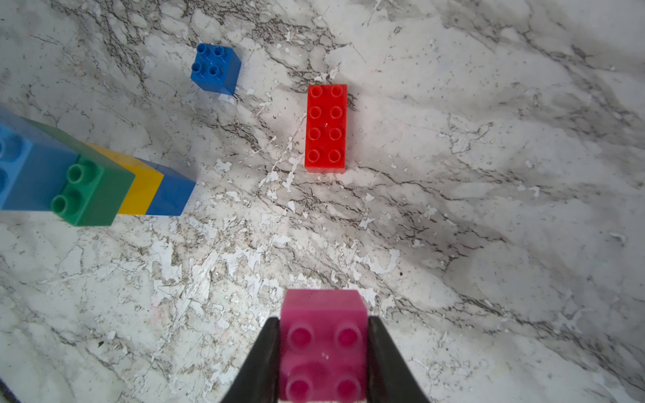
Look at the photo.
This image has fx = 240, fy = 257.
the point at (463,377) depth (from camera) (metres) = 0.185
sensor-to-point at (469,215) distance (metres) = 0.193
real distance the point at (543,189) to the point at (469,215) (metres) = 0.057
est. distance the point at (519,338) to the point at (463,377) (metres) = 0.049
